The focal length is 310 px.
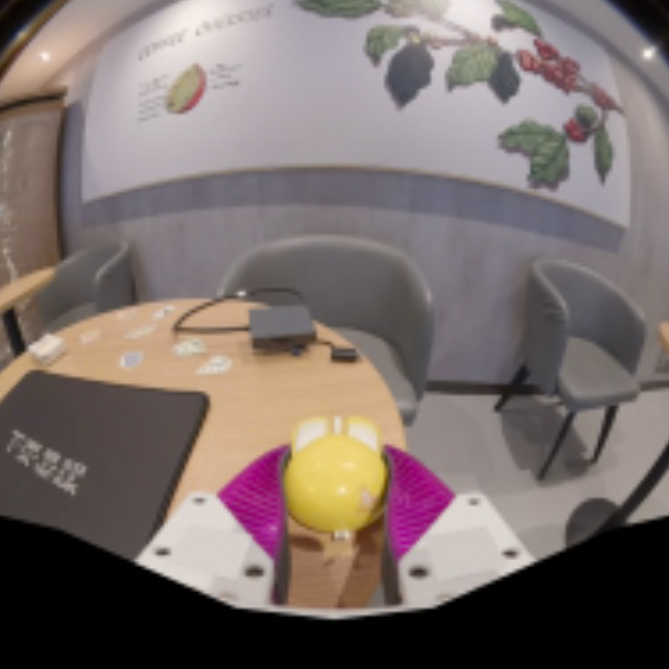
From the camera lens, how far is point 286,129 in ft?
3.40

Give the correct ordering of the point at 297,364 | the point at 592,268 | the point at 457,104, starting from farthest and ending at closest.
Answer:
the point at 592,268 > the point at 457,104 > the point at 297,364

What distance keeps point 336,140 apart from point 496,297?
3.275 ft

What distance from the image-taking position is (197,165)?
1.13 meters

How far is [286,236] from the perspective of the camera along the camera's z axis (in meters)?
1.29

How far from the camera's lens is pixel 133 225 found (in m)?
1.31

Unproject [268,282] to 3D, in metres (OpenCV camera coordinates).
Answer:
(-0.218, -0.171, 1.008)

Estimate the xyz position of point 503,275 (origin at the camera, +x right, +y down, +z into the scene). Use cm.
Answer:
(78.2, -27.4, 127.5)

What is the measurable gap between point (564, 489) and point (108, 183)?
266.8 cm

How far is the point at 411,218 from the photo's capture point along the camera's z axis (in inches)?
47.50

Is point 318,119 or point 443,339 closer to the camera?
point 318,119

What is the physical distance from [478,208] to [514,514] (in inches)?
49.43

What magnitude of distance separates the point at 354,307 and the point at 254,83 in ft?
3.39

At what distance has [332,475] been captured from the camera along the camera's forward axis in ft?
0.38

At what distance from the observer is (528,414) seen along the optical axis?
141.1cm

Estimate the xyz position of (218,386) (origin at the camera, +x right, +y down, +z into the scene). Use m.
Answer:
(-0.111, 0.049, 0.283)

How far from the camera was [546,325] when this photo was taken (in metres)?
0.97

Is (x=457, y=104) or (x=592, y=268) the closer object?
(x=457, y=104)

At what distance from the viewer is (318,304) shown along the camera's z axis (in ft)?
3.63

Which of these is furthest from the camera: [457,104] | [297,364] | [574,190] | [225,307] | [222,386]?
[574,190]

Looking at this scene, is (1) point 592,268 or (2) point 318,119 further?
(1) point 592,268

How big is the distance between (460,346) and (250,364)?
4.503ft

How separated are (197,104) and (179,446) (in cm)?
141.9
